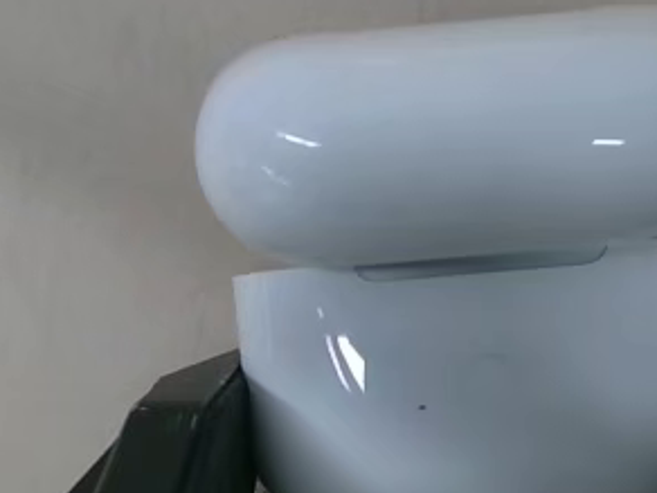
What distance is there between the surface at <91, 194> and the surface at <190, 444> in mm? Tell me briefly. 45 millimetres
Is the surface at <190, 444> less than 30 millimetres from the camera? Yes or no? No.
Tell me the distance between the camera and the surface at <408, 88>. (Unit: mm) Answer in a sentence. That's 73 millimetres.
What depth does the camera see the surface at <550, 19> at in mm? Tell me briefly. About 77 millimetres.
Give me the range from the camera to the surface at <16, 287>. (Unit: mm) Tell me briefly. Depth: 108 millimetres.
What's the straight distance from the surface at <628, 163> over to the surface at <16, 287> in mm? Tell me briefly. Estimated: 72 millimetres.
What is the depth value of the surface at <91, 194> in mm? Tell me briefly. Roughly 108 millimetres.
From the camera, how far is the surface at <628, 163> in mm? Answer in a sentence. It's 72 millimetres away.
